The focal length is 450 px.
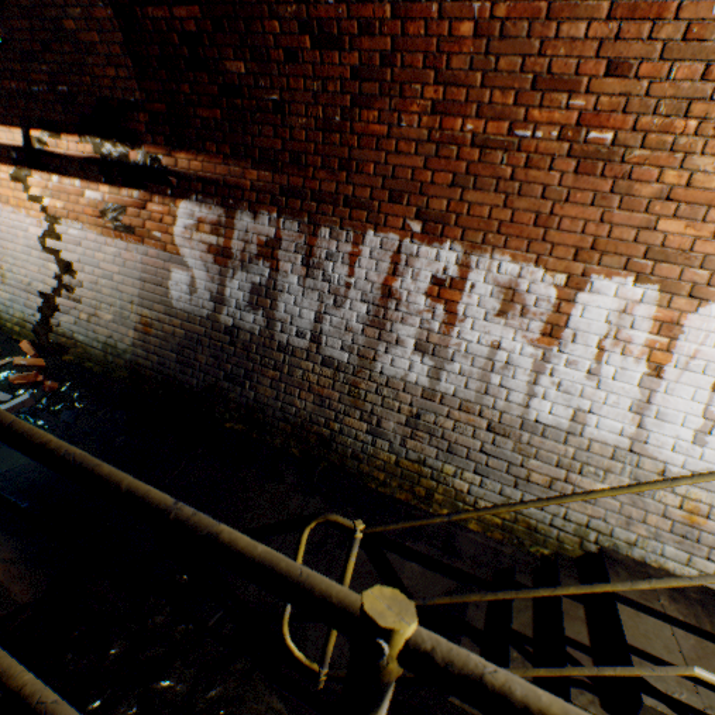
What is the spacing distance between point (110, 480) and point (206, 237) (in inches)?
159

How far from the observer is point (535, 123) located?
9.74 feet

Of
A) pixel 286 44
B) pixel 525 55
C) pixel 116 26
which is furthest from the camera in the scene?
pixel 116 26

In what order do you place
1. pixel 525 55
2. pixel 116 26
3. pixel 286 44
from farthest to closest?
pixel 116 26, pixel 286 44, pixel 525 55

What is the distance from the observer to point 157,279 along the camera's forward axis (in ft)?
15.1

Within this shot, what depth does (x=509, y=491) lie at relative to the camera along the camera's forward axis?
3.65 metres

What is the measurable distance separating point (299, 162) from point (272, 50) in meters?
0.83

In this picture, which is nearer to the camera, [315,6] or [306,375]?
[315,6]

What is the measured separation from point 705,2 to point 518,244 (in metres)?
1.51

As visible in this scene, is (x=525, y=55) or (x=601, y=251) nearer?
(x=525, y=55)

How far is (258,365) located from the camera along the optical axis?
432 cm

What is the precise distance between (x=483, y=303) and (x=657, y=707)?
241cm

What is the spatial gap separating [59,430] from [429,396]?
12.5ft

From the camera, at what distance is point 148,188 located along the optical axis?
14.4 ft

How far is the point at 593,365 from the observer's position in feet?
10.9

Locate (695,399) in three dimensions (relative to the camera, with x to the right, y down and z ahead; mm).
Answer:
(2219, 270, 3136)

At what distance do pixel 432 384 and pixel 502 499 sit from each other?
105cm

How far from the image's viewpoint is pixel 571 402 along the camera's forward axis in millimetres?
3403

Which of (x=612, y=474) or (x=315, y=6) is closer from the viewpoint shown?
(x=315, y=6)

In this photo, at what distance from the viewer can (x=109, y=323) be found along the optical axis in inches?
195

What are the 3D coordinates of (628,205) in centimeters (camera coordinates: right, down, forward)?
(174, -99, 300)

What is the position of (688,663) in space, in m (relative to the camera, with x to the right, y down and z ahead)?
(1.69, 1.57, 2.49)

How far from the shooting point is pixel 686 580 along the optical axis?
203 cm
